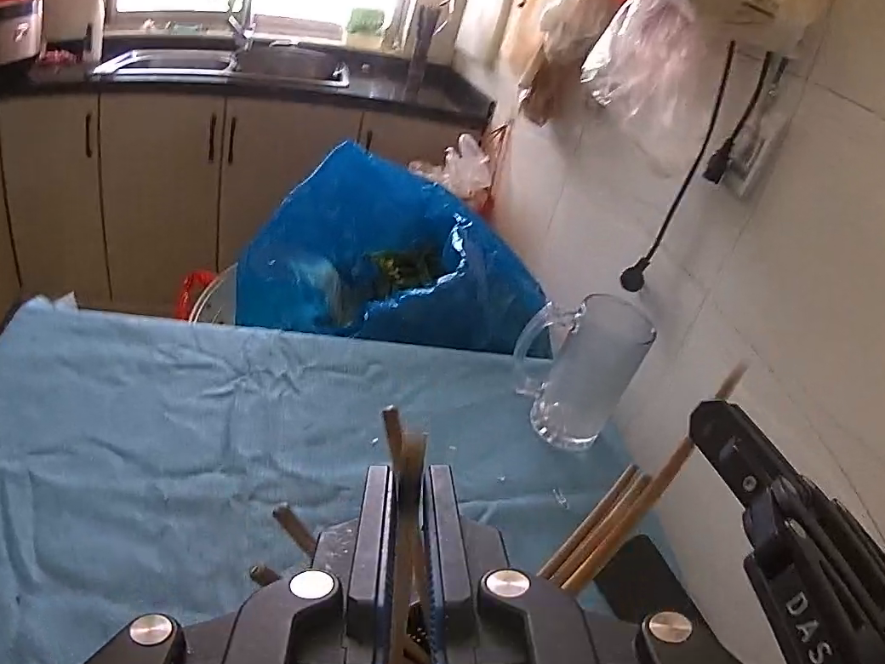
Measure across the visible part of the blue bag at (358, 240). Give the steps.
True size: about 39.5 cm
Opposite edges: (261, 229), (518, 259)
Size in the image = sqrt((518 - 261)^2 + (259 - 229)^2) = 259 px
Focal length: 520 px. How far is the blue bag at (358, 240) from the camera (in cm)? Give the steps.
Distance from the camera = focal length * true size / size in the image = 520 * 39.5 / 259 = 79.3 cm
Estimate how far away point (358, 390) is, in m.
0.529
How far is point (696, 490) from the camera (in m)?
0.560
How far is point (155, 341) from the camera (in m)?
0.508
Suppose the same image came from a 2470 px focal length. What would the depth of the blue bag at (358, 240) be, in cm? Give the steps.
Distance from the camera = focal length * true size / size in the image = 2470 * 39.5 / 259 = 376.7 cm
